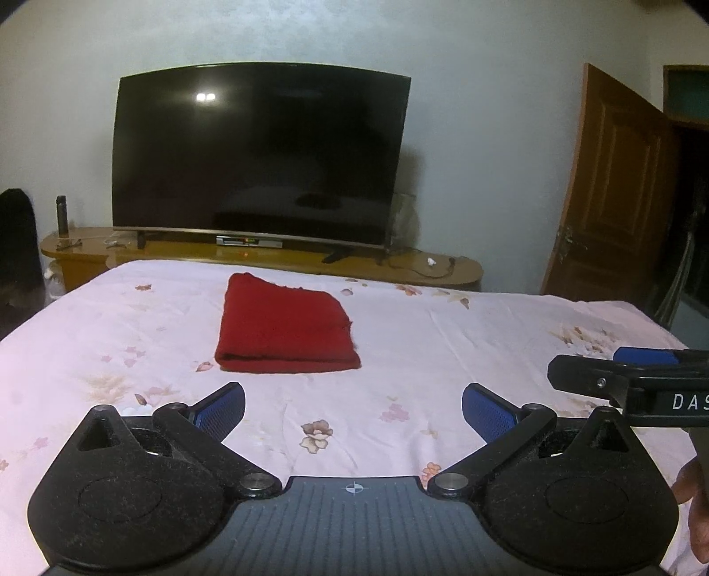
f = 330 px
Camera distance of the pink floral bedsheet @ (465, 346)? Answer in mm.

Roughly 563 mm

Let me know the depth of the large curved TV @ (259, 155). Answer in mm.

Roughly 1114 mm

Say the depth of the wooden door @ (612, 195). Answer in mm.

Roughly 1332 mm

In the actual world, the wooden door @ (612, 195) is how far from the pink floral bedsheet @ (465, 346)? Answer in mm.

Roughly 1554 mm

